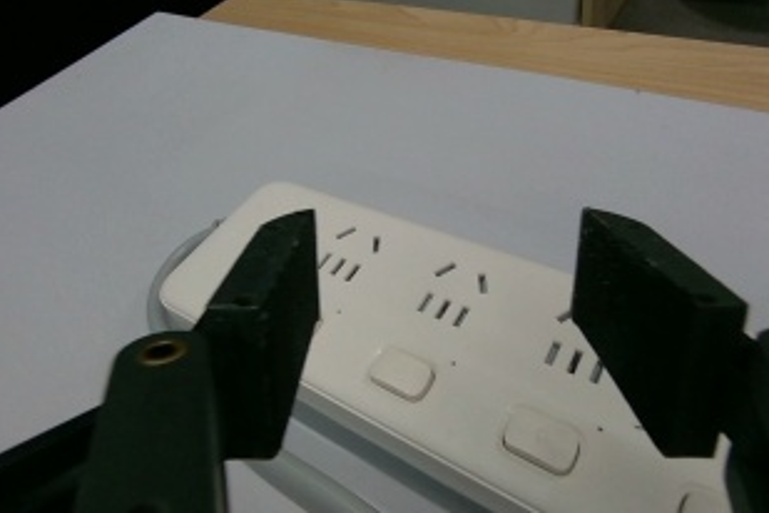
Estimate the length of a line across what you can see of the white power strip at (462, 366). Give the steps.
Actual size ≈ 7.0 cm
Endpoints: (409, 460), (523, 261)
Size in the image = √((523 − 409)² + (460 − 261)²) = 229 px
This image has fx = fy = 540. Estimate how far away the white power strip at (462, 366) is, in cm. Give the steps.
Depth = focal length × actual size ÷ size in the image = 540 × 7.0 ÷ 229 = 16.5 cm
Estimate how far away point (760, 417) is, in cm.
6.5
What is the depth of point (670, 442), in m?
0.08
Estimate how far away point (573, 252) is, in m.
0.21
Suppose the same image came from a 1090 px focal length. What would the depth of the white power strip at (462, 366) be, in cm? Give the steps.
Depth = focal length × actual size ÷ size in the image = 1090 × 7.0 ÷ 229 = 33.3 cm
